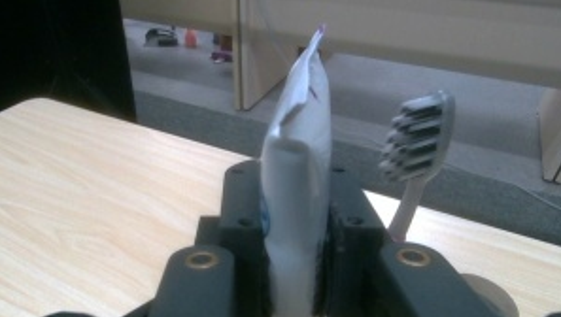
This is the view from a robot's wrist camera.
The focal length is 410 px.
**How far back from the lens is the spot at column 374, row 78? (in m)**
~2.059 metres

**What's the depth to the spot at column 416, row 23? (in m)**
~1.317 metres

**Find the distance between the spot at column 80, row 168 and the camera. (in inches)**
~15.4 inches

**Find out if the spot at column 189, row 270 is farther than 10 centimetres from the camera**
no

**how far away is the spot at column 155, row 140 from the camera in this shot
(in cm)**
~43.8 centimetres

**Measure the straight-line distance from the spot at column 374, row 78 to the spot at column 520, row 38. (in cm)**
~85.0 centimetres

